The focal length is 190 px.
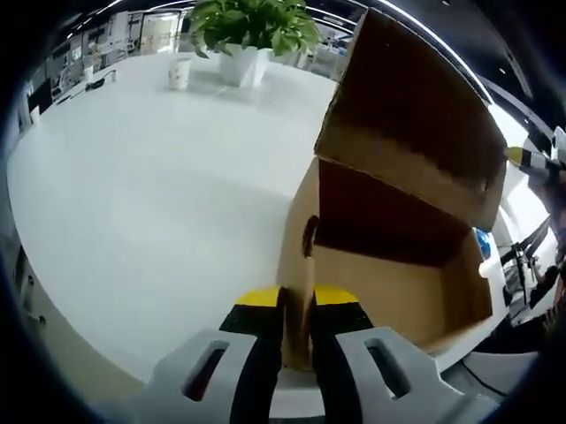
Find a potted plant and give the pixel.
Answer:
[250, 31]

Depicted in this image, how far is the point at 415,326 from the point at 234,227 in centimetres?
25.7

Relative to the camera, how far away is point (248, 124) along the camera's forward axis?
31.9cm

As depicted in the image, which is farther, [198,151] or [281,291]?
[198,151]

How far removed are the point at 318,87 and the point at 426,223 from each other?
669mm

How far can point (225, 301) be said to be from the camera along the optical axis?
0.468ft

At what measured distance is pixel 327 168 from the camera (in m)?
0.157

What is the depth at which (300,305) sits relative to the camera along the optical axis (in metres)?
0.092

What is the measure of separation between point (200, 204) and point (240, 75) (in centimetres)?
40.9

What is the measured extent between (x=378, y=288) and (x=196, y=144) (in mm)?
315

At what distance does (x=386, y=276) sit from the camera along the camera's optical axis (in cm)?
19.7

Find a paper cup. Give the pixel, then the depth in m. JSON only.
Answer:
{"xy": [179, 72], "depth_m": 0.315}

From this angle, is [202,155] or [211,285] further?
[202,155]

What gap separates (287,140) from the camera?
318mm

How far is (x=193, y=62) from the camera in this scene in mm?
565

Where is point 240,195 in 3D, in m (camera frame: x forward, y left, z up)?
(0.217, 0.060, 0.012)

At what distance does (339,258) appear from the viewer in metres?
0.198

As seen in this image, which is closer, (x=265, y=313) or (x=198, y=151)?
(x=265, y=313)

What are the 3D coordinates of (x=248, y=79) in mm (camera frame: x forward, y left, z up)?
(424, 118, 346)

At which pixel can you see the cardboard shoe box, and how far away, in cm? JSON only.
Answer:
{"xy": [389, 274], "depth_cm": 19.9}

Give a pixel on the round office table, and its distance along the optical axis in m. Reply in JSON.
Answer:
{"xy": [150, 185], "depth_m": 0.185}
